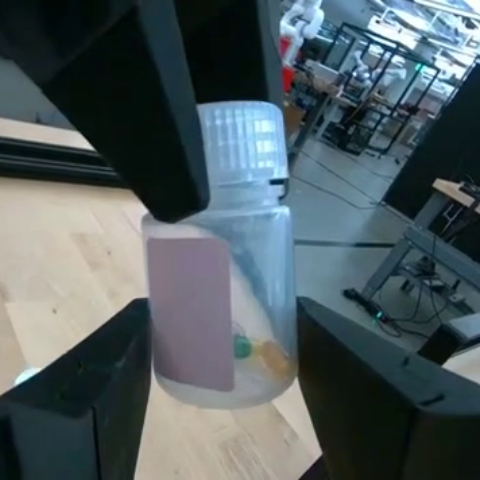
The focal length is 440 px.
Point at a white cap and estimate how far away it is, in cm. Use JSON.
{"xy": [243, 123], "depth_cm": 9.2}
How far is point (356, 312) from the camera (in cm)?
248.3
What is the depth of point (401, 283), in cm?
297.6
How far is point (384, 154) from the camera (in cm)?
602.1
